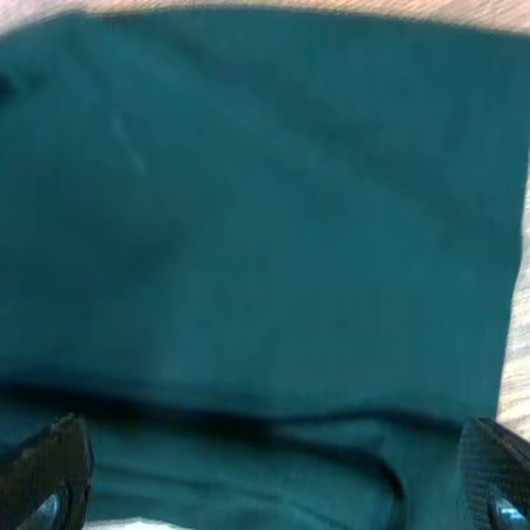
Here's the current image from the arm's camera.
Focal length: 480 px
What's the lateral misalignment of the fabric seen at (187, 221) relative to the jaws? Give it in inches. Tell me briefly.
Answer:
About 1.9 in to the left, I think.
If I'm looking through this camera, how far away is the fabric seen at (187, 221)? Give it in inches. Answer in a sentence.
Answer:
The camera is 9.2 in from the fabric seen at (187, 221).
